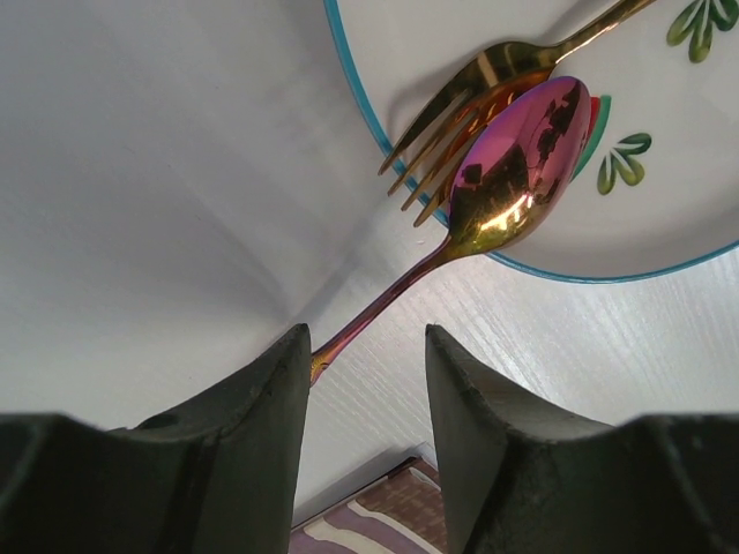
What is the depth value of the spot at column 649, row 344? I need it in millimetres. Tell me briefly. The spot at column 649, row 344 sits 208 millimetres from the camera.
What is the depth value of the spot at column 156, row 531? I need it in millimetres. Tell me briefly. The spot at column 156, row 531 sits 51 millimetres from the camera.
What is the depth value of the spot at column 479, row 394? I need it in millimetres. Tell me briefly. The spot at column 479, row 394 sits 87 millimetres from the camera.
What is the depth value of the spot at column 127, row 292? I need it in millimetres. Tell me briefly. The spot at column 127, row 292 sits 138 millimetres from the camera.
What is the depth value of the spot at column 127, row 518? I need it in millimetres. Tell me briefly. The spot at column 127, row 518 sits 45 millimetres from the camera.
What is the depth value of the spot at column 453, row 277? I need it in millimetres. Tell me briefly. The spot at column 453, row 277 sits 162 millimetres from the camera.
